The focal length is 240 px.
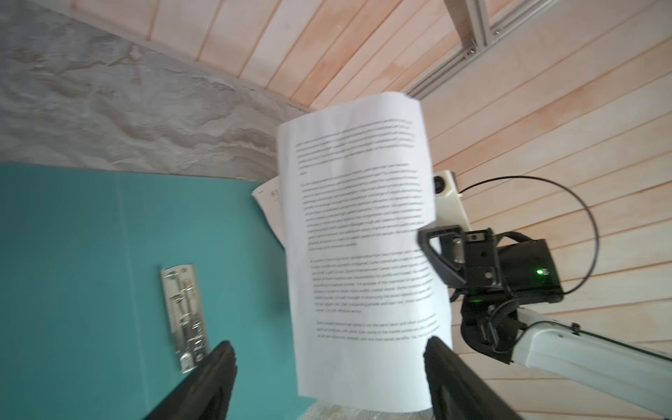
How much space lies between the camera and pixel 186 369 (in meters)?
0.233

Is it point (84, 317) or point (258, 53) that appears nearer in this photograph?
point (84, 317)

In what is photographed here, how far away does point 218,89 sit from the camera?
393mm

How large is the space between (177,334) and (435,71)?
81.0cm

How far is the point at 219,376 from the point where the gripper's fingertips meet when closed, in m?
0.039

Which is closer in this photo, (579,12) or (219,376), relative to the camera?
(219,376)

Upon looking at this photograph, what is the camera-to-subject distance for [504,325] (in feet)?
1.022

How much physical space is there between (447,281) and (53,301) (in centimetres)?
35.8

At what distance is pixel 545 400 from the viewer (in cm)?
59.7

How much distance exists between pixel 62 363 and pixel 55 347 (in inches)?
0.51

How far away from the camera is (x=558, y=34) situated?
54.1 centimetres

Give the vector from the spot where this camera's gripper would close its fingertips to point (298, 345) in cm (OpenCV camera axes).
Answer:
(-3.4, 8.4, 16.7)

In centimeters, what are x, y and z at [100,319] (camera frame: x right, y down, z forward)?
(-20.0, 8.4, 20.4)

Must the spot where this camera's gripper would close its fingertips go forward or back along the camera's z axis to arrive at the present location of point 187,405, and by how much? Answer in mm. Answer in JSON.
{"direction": "back", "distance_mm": 30}

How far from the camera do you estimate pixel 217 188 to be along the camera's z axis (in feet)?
1.074

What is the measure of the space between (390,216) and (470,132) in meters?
0.584

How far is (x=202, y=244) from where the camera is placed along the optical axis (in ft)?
0.944

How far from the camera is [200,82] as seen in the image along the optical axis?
37.2 centimetres

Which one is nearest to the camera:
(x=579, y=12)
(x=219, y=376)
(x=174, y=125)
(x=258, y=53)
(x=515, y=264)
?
(x=219, y=376)

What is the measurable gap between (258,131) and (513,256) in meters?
0.431

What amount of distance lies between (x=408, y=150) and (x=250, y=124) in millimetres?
296

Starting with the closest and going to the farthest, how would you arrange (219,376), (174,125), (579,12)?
(219,376) < (174,125) < (579,12)

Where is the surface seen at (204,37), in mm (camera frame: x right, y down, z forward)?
(-206, -274, 385)

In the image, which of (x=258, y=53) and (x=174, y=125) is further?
(x=258, y=53)

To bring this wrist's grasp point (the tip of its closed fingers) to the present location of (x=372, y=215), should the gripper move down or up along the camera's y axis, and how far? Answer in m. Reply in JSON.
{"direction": "up", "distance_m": 0.051}

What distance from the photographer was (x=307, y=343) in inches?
10.14

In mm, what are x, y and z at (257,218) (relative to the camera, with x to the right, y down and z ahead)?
(-110, 3, 359)
